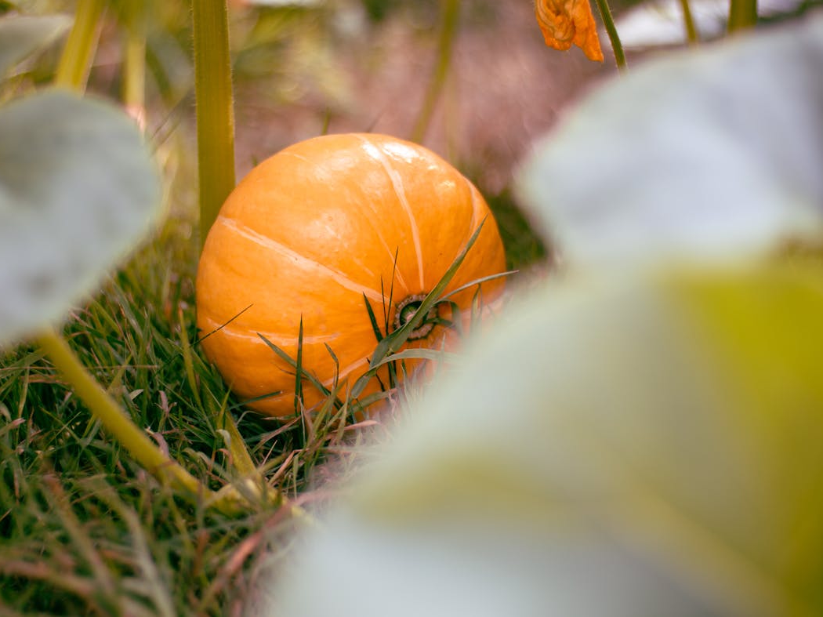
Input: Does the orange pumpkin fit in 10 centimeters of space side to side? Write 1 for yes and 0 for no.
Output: 0
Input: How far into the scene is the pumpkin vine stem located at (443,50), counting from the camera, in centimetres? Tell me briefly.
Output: 117.8 centimeters from the camera.
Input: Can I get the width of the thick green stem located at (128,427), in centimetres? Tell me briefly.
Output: 1.2 centimeters or so.
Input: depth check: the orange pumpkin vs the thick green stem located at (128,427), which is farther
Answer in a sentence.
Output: The orange pumpkin is farther.
